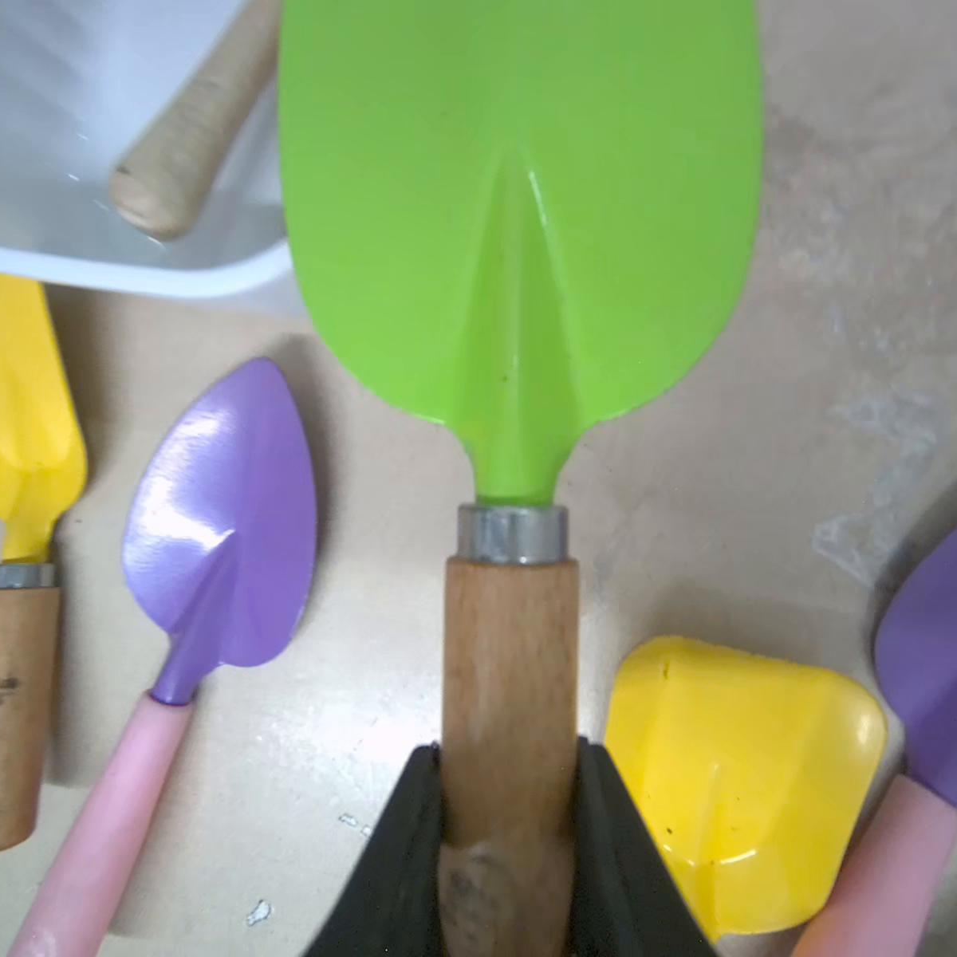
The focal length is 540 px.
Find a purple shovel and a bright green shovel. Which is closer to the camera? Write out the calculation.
Purple shovel: pixel (222, 516), depth ≈ 19.2 cm
Bright green shovel: pixel (525, 147), depth ≈ 8.4 cm
Compare the depths: 8.4 < 19.2
Closer to the camera: bright green shovel
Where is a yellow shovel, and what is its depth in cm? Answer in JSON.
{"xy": [742, 739], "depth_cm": 16.1}
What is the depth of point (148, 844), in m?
0.201
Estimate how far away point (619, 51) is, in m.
0.082
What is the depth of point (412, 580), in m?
0.189
